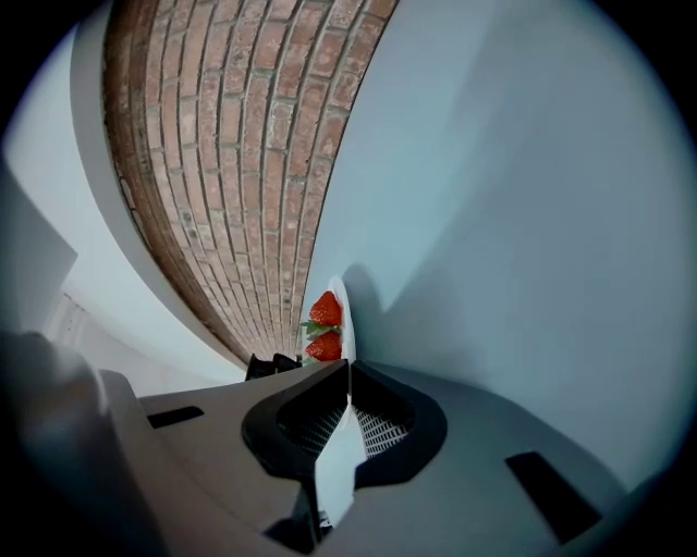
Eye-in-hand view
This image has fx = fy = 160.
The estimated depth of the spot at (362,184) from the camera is 7.3 in.
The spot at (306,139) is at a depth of 11.8 in.
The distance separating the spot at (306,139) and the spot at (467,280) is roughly 16.7 in.
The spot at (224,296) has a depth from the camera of 28.0 in.
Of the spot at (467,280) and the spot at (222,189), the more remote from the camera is the spot at (222,189).
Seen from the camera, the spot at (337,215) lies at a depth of 11.5 in.
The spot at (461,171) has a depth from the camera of 2.5 in.
